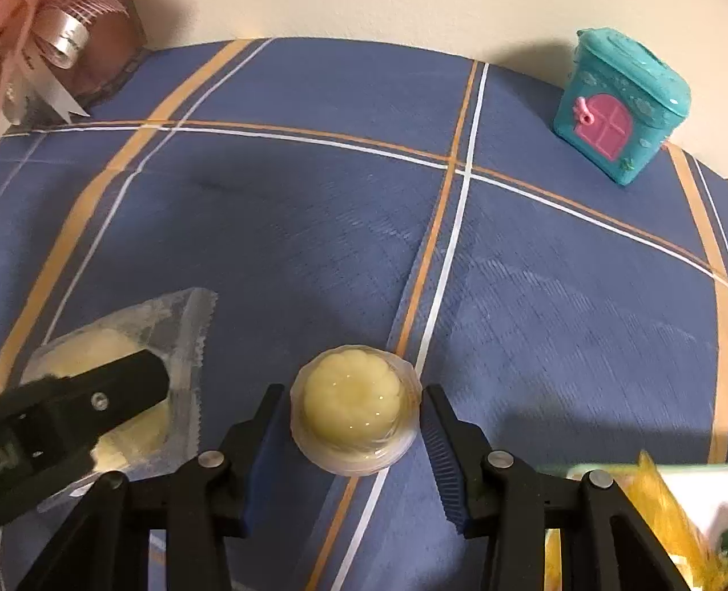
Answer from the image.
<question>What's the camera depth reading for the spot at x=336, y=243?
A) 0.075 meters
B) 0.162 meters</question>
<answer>B</answer>
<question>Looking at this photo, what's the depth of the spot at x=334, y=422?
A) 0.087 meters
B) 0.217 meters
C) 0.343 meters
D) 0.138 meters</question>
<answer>A</answer>
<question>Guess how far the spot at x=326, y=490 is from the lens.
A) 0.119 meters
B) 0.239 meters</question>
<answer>A</answer>
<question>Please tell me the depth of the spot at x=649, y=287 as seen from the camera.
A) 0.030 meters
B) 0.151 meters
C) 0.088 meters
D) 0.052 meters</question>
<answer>B</answer>
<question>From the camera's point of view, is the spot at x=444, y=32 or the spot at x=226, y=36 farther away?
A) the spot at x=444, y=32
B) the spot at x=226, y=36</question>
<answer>B</answer>
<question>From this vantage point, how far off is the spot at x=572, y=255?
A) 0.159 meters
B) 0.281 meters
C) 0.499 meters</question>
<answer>A</answer>
